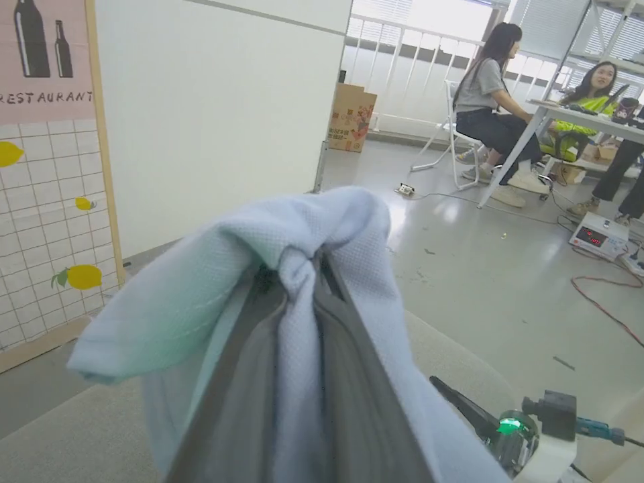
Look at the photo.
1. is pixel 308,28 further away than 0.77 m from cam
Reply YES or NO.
YES
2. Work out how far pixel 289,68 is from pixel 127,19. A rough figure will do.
~0.61 m
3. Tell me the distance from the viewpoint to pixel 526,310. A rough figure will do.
~1.84 m
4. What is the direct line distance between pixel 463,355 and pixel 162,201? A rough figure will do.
~0.99 m
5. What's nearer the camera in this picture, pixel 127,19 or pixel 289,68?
Pixel 127,19
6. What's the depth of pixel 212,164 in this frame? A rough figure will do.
~1.17 m
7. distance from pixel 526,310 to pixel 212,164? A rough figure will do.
~1.75 m
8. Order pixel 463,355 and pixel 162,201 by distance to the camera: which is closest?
Pixel 463,355
